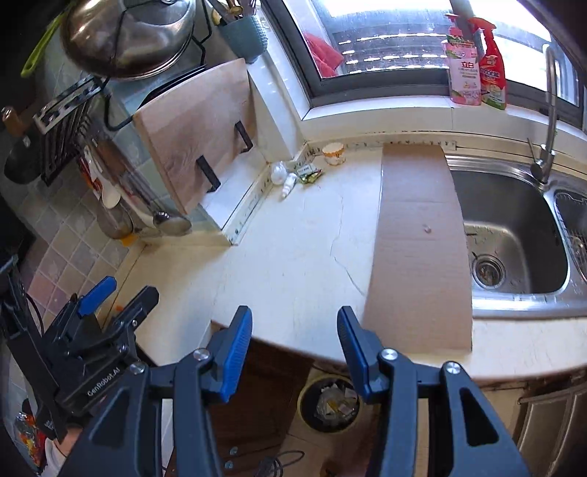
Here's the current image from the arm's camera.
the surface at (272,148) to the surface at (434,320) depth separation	326 millimeters
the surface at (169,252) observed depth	630 millimeters
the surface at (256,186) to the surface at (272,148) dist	118 millimeters
